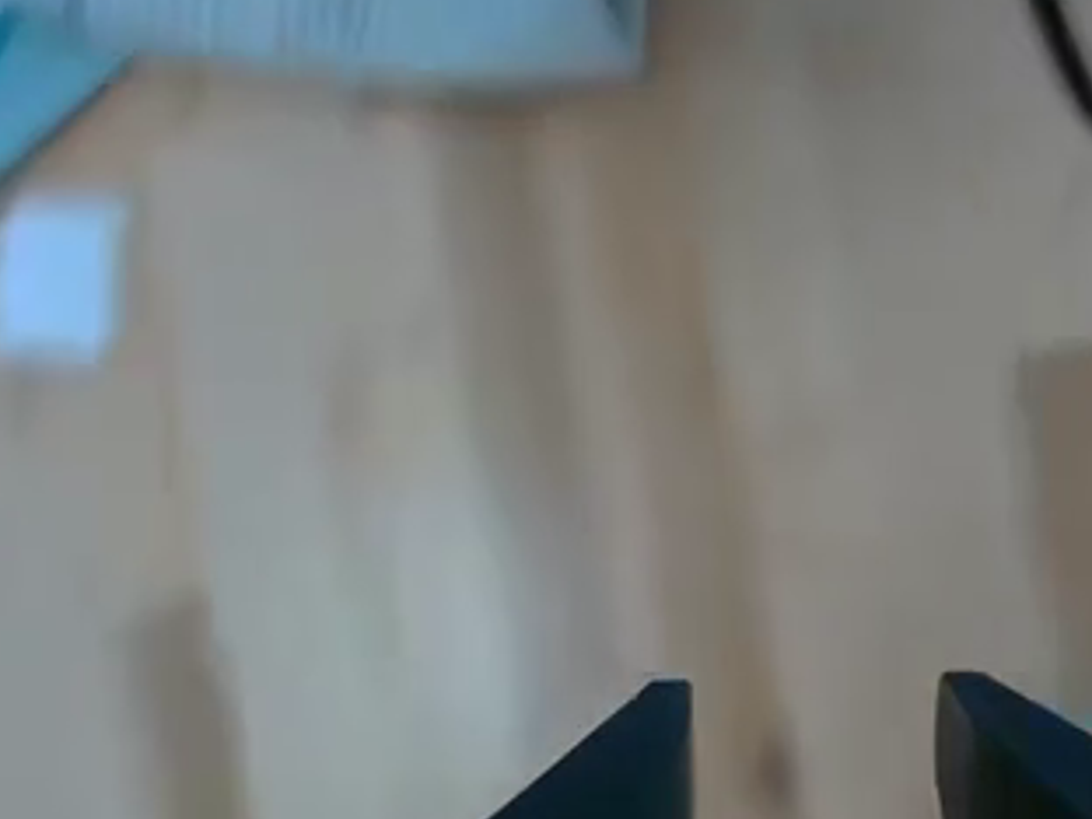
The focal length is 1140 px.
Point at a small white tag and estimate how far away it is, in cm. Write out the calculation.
Location: (50, 278)
Opposite edges: (42, 365), (56, 194)
Size in pixels = √((56 - 42)² + (365 - 194)²) = 172 px
Actual size ≈ 5.6 cm
Depth = focal length × actual size / size in pixels = 1140 × 5.6 / 172 = 37.1 cm
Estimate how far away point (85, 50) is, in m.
0.37
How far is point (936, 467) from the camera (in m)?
0.36
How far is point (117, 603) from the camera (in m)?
0.36
